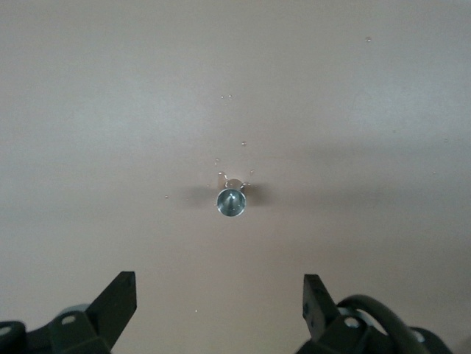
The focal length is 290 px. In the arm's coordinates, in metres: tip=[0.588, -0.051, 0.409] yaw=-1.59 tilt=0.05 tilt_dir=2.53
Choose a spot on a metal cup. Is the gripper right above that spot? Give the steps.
Metal cup: at (232, 201)
Going straight down, the gripper lands at: (238, 183)
Offset right in the picture ≈ -0.011 m
Offset up in the picture ≈ -0.021 m
Picture right, in the arm's axes = (cos(yaw), sin(yaw)) = (cos(-1.59), sin(-1.59)) = (-0.019, -1.000)
Picture up, in the arm's axes = (-sin(yaw), cos(yaw)) = (1.000, -0.019)
Move = offset right × picture right + offset up × picture up = -0.011 × (-0.019, -1.000) + (-0.021) × (1.000, -0.019) = (-0.021, 0.011) m
New position = tip + move = (0.588, -0.051) + (-0.021, 0.011) = (0.567, -0.040) m
Length of the move = √((-0.021)² + 0.011²) = 0.024 m
Lined up (within 0.02 m)? 0.024 ≥ 0.02, so no
